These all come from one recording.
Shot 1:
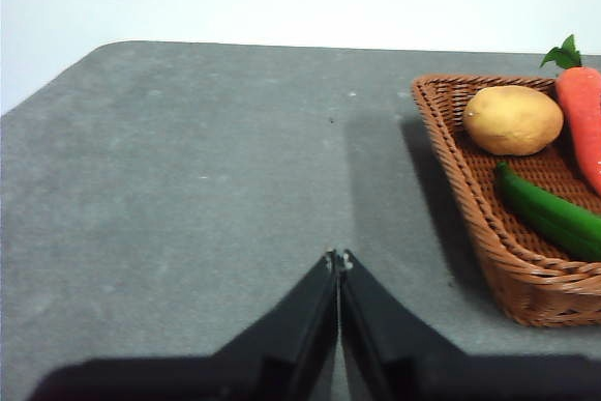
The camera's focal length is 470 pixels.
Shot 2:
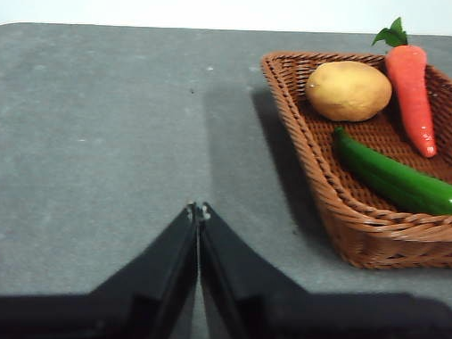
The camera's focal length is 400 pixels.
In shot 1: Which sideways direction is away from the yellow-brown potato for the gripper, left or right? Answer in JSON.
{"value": "left"}
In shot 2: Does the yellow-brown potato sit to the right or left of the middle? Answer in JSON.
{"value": "right"}
